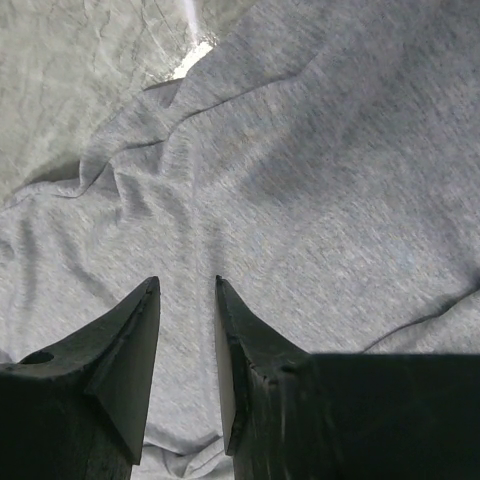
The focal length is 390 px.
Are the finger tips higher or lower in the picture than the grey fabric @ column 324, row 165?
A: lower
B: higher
A

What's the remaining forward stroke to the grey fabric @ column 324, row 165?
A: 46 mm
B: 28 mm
A

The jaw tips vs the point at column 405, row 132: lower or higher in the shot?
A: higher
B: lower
B

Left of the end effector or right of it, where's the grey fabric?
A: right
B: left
A

